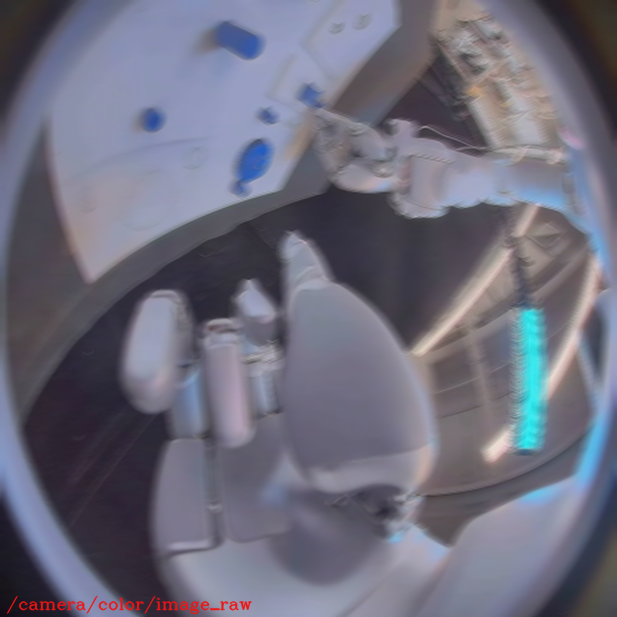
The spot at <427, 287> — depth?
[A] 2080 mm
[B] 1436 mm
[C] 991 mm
[C] 991 mm
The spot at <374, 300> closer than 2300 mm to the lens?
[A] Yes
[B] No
[A] Yes
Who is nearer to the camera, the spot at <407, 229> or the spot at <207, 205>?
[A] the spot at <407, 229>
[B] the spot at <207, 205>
[B] the spot at <207, 205>
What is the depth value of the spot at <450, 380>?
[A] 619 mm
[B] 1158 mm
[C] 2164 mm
[C] 2164 mm
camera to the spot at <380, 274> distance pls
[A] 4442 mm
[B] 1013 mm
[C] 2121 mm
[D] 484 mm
[B] 1013 mm
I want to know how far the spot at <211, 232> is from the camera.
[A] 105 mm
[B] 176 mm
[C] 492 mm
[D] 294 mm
[D] 294 mm
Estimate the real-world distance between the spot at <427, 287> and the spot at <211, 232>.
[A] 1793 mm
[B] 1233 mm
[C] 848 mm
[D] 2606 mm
[B] 1233 mm
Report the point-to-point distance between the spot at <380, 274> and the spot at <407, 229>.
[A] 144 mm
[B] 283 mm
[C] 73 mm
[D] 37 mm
[B] 283 mm
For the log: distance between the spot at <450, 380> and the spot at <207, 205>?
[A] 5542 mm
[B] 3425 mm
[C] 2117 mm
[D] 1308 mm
[B] 3425 mm
